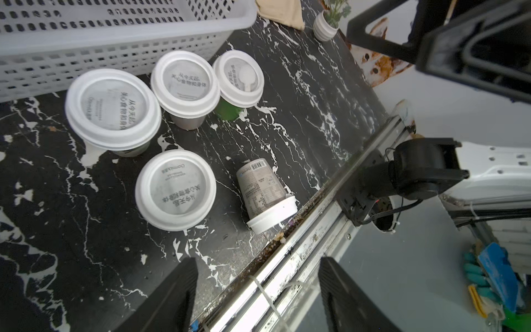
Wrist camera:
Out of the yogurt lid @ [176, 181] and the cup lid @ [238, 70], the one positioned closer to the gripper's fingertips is the yogurt lid.
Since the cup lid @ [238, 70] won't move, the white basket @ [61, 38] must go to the right in the image to meet it.
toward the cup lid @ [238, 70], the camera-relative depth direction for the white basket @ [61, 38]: farther
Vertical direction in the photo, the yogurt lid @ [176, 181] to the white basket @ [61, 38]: up.
